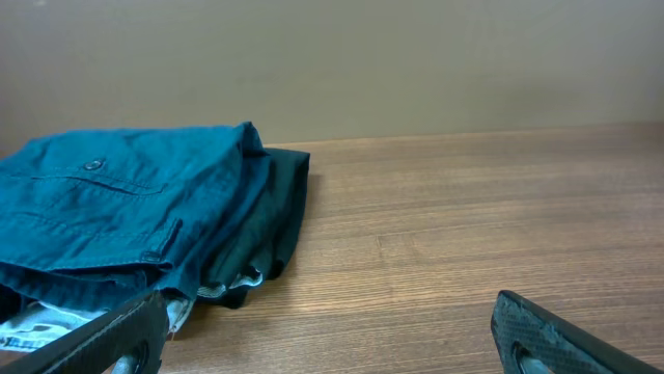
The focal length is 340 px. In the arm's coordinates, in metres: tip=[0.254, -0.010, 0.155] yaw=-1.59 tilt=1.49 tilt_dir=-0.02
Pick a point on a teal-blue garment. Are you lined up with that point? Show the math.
Teal-blue garment: pixel (114, 196)
Where the gripper would land, going straight down: below the picture
Offset right in the picture ≈ -0.189 m
Offset up in the picture ≈ 0.177 m
Picture right, in the arm's axes = (cos(yaw), sin(yaw)) = (cos(-1.59), sin(-1.59)) = (-0.019, -1.000)
Picture up, in the arm's axes = (-sin(yaw), cos(yaw)) = (1.000, -0.019)
Move = offset right * picture right + offset up * picture up = -0.189 * (-0.019, -1.000) + 0.177 * (1.000, -0.019) = (0.181, 0.186) m
New position = tip + move = (0.254, -0.010) + (0.181, 0.186) = (0.435, 0.176) m
Length of the move = sqrt(0.181^2 + 0.186^2) = 0.260 m
Lined up (within 0.02 m)? 0.260 >= 0.02, so no
